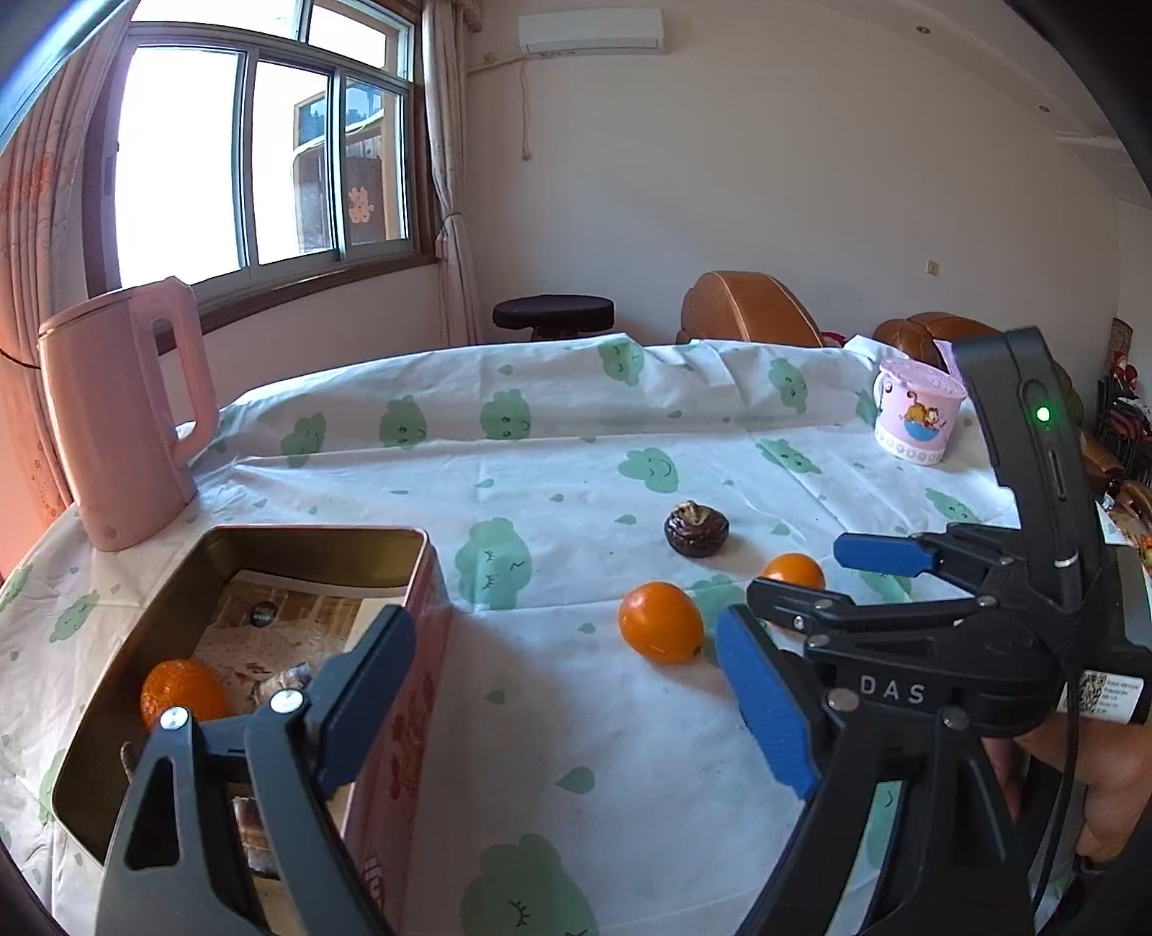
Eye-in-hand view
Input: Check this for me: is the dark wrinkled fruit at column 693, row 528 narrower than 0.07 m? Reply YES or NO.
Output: YES
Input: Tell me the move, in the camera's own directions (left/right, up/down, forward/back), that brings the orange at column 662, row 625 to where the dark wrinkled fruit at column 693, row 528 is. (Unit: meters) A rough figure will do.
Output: 0.03 m right, then 0.04 m up, then 0.06 m forward
